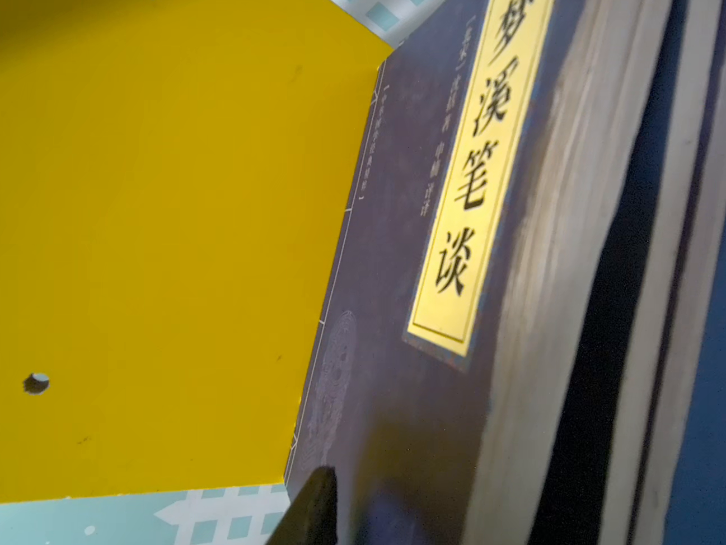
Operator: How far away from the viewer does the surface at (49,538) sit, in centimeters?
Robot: 47.7 centimeters
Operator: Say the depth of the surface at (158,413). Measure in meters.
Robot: 0.151 meters
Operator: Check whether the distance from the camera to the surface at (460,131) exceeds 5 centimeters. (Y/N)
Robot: Y
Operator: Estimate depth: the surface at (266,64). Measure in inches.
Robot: 6.3 inches
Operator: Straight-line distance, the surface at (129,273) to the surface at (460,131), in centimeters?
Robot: 12.2 centimeters
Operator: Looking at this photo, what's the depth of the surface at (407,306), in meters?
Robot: 0.101 meters
